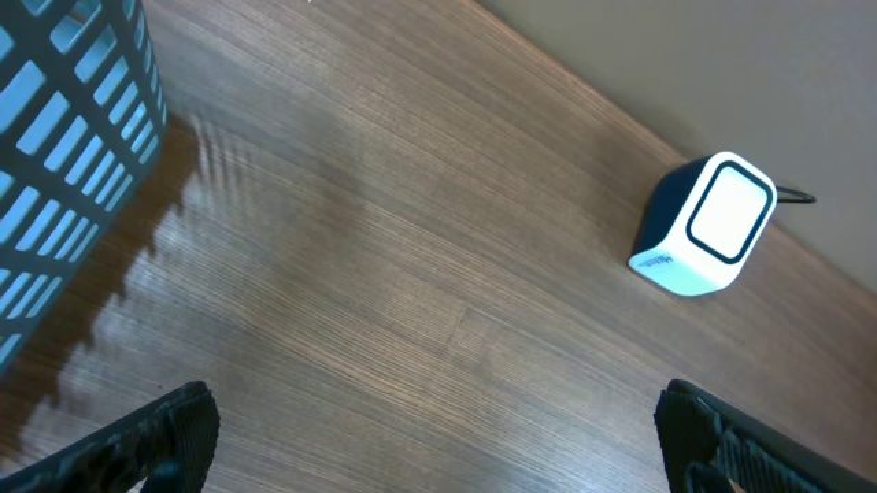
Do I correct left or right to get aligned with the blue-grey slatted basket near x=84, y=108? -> Left.
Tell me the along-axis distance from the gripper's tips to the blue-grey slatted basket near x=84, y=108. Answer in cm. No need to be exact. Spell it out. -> Fourteen centimetres.
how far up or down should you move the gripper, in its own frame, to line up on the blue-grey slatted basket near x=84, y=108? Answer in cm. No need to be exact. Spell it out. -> Up by four centimetres.
